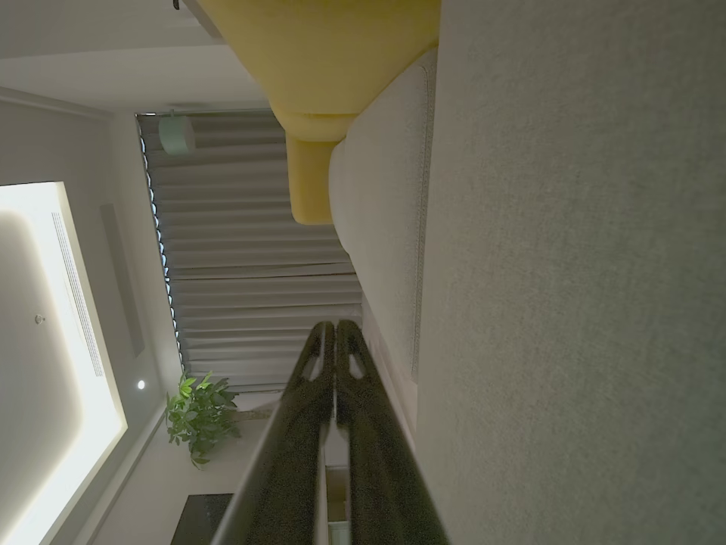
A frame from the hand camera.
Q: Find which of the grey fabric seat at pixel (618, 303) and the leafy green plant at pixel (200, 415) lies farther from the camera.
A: The leafy green plant is farther.
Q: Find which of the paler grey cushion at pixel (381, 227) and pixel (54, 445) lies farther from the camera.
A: Pixel (54, 445) is farther.
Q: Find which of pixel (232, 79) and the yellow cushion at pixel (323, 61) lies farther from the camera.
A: Pixel (232, 79) is farther.
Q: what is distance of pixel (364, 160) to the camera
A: 93.0 cm from the camera.
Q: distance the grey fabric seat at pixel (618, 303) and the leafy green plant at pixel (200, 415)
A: It's about 353.6 cm.
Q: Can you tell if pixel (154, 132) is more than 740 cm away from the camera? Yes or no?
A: No
